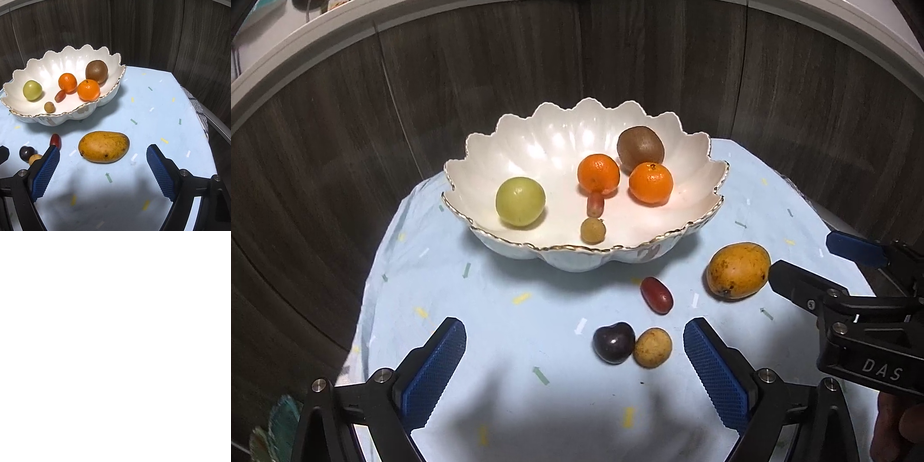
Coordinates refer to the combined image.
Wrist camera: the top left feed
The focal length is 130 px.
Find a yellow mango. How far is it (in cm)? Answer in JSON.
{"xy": [104, 146], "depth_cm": 16.9}
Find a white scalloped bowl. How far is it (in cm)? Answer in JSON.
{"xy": [16, 79], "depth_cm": 27.9}
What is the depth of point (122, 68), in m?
0.246
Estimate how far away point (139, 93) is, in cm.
29.1
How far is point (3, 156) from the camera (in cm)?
10.6
